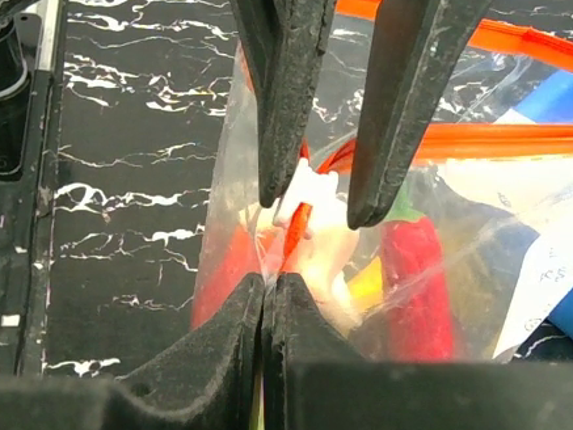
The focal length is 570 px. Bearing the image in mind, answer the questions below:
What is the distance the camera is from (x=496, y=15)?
2.351 feet

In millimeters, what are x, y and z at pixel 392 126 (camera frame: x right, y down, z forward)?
(22, -18, 117)

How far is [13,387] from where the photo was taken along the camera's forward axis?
0.034 m

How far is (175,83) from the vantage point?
1.704 ft

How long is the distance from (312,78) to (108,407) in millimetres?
86

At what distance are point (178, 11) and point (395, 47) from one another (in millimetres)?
514

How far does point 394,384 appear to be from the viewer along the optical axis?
0.034 m

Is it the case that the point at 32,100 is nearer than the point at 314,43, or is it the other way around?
the point at 314,43

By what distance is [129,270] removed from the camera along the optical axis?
395 millimetres

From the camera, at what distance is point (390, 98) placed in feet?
0.391

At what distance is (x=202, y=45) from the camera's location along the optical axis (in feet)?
1.841

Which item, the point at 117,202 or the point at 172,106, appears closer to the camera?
the point at 117,202

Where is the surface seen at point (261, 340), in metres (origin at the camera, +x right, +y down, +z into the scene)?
(-0.005, 0.025, 0.114)

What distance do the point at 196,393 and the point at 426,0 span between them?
0.085 meters

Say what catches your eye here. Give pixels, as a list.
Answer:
- zipper (529, 139)

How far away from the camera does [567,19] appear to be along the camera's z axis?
0.749 m

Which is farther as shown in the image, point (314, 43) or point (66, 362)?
point (66, 362)

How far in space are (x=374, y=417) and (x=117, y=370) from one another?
34.8 centimetres
